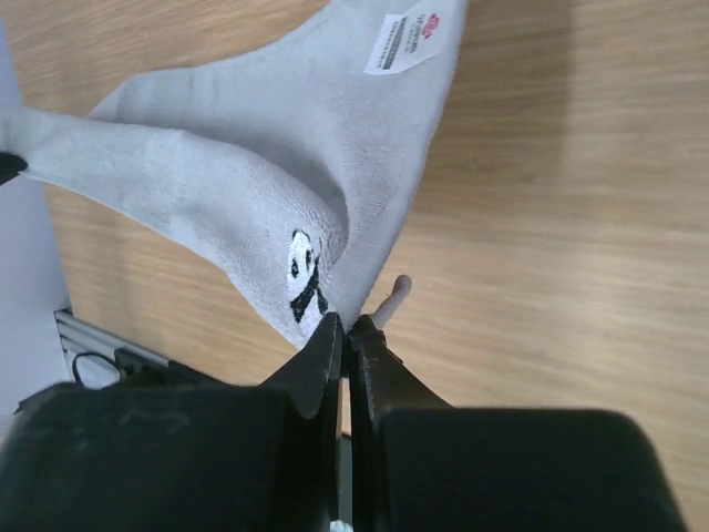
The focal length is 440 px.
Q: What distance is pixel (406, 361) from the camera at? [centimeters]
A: 35.3 cm
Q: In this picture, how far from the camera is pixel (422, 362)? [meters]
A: 0.344 m
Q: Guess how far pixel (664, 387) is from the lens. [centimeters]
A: 25.1 cm
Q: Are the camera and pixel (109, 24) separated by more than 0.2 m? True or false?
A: true
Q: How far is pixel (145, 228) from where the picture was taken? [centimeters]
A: 52.3 cm
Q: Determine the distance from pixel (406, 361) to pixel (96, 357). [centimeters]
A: 58.4 cm
